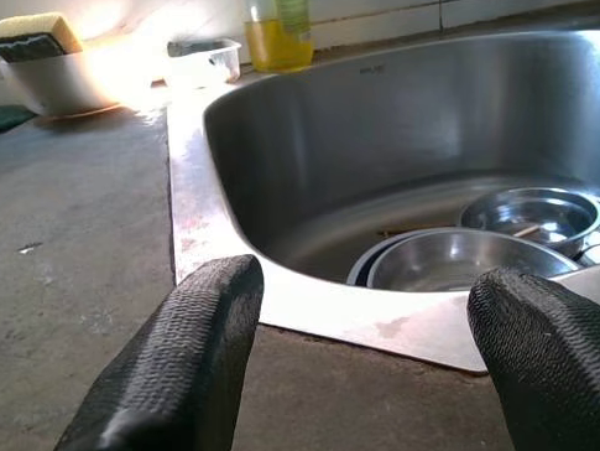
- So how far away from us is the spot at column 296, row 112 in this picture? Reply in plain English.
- The distance from the camera to the spot at column 296, row 112 is 0.556 meters.
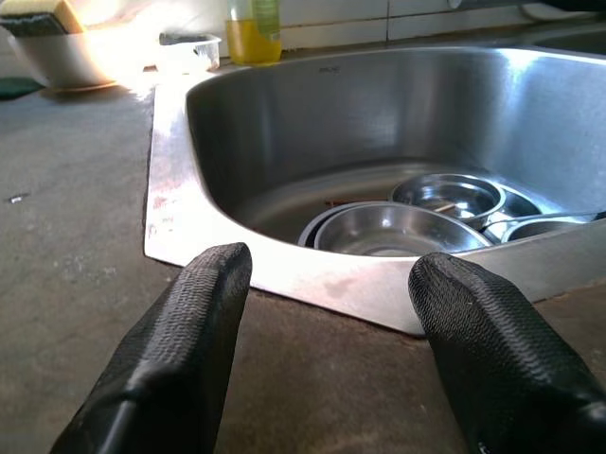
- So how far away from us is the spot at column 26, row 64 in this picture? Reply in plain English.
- The distance from the camera to the spot at column 26, row 64 is 0.408 meters.
